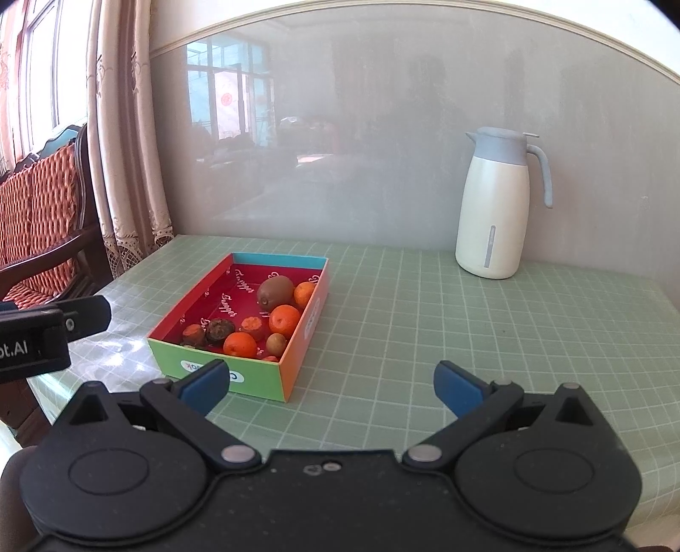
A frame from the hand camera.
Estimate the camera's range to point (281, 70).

542 mm

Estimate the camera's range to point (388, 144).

567 mm

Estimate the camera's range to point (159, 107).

639 mm

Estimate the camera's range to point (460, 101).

486 mm

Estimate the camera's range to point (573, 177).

474 mm

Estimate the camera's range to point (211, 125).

636 mm

